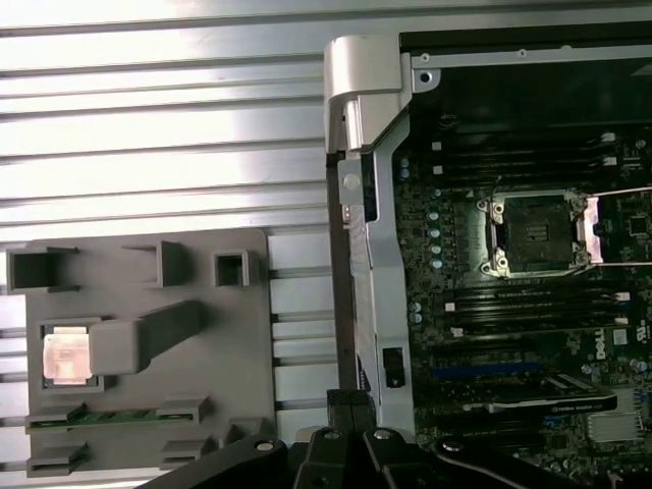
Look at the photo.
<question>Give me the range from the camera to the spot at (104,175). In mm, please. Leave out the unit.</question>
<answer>371</answer>
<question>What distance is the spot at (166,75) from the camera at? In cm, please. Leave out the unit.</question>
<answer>37.4</answer>
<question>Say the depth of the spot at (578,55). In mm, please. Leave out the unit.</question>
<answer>204</answer>
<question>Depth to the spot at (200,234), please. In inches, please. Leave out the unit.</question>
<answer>14.4</answer>
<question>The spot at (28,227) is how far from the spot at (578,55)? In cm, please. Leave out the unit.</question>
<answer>44.4</answer>
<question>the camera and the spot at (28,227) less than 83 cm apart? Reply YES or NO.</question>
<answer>YES</answer>
